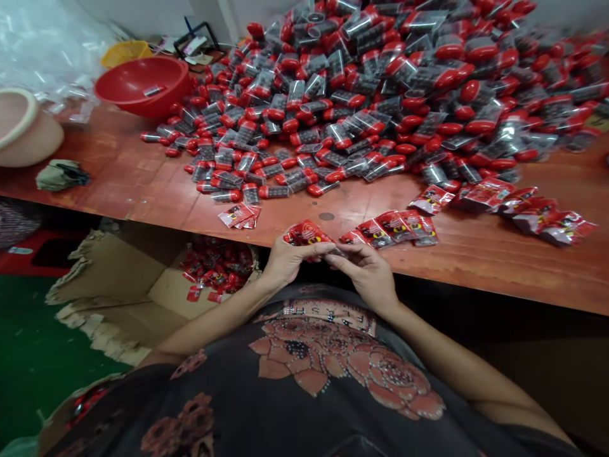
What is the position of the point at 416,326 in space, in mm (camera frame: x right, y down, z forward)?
(147, 172, 280)

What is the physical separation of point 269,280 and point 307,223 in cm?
12.1

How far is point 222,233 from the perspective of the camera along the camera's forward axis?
0.441 m

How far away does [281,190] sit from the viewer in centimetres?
45.2

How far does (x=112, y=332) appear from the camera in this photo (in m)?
0.481

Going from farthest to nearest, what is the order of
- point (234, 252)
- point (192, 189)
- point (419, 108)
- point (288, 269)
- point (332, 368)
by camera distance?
1. point (234, 252)
2. point (192, 189)
3. point (419, 108)
4. point (288, 269)
5. point (332, 368)

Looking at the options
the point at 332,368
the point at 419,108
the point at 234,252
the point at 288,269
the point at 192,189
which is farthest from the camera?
the point at 234,252

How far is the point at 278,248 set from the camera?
30.3 centimetres

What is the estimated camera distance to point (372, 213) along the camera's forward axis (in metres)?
0.433

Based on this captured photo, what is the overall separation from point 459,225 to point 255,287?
41.3 cm

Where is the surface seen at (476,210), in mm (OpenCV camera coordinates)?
(334, -47, 422)

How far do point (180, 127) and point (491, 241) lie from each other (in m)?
0.811

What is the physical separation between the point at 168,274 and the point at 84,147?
2.112ft

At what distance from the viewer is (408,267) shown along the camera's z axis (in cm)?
39.6

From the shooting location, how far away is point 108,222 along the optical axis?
60.3 centimetres

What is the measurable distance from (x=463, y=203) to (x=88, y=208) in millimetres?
908

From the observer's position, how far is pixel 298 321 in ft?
0.836

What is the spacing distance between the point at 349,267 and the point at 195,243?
2.480 ft

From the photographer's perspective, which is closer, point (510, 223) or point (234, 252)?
point (510, 223)

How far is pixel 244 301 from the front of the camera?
28.1 cm

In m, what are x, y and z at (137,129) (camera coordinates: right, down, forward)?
(-0.515, -0.401, 0.569)

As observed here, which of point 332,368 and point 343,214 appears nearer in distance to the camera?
point 332,368

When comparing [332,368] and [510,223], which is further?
[510,223]
